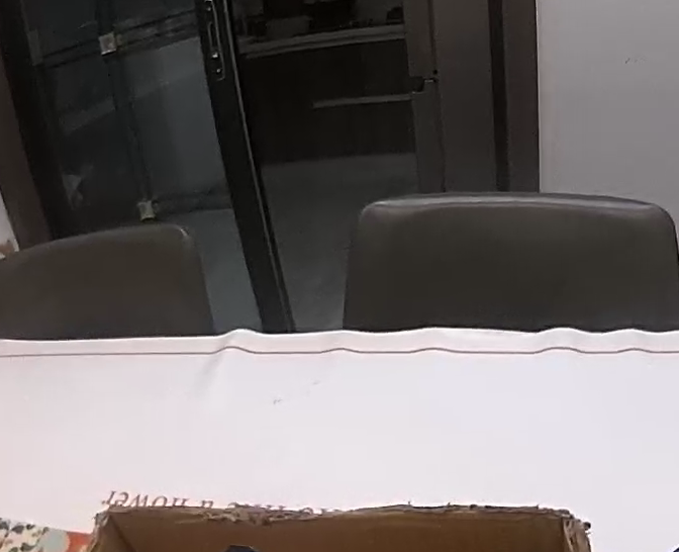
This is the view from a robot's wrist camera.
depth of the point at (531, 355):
59 centimetres
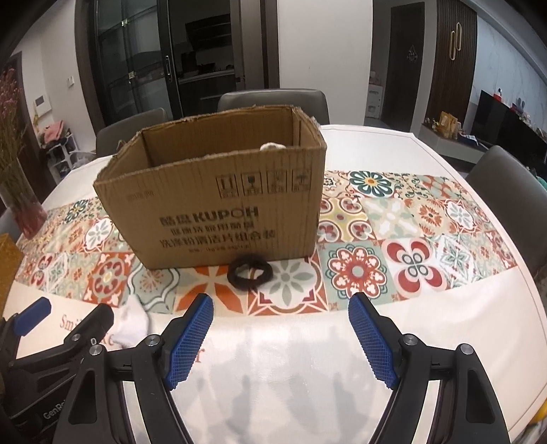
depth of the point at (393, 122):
273 centimetres
